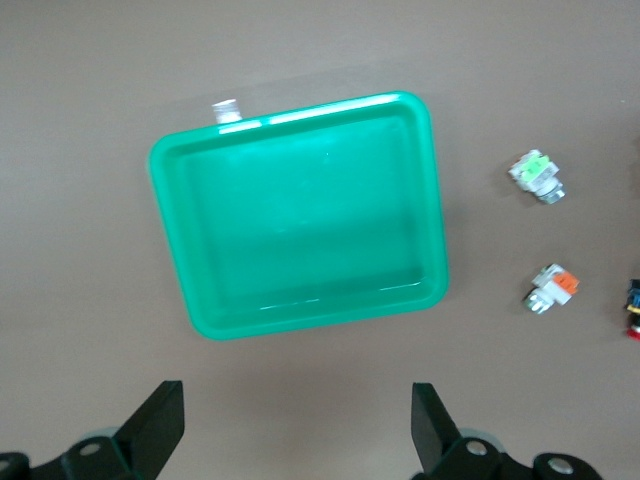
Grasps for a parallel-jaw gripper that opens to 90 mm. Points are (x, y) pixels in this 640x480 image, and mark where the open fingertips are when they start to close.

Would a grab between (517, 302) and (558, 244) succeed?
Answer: No

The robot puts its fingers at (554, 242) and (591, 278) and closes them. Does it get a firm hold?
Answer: No

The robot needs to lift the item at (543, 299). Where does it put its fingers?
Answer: [[526, 316], [566, 259]]

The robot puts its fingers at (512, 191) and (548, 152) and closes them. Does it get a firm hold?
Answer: Yes

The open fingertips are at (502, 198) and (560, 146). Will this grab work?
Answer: Yes

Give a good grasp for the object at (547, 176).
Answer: [[517, 197], [556, 160]]

